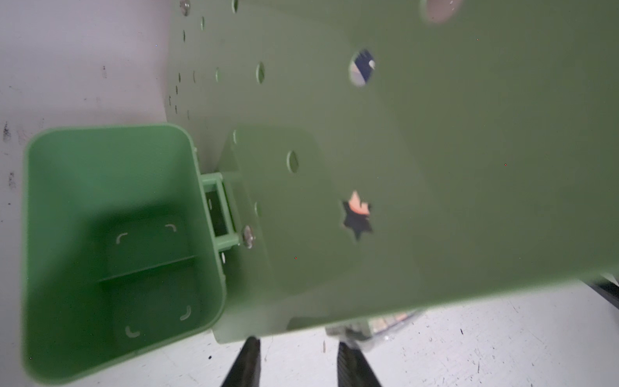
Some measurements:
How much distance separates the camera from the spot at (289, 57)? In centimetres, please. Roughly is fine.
about 7 centimetres

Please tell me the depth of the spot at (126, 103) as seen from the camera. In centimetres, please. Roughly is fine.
about 23 centimetres

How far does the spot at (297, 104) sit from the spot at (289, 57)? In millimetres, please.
about 12 millimetres

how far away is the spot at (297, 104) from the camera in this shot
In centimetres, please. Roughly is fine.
about 7 centimetres

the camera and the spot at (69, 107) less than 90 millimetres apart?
no

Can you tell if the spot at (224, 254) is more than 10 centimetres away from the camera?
yes

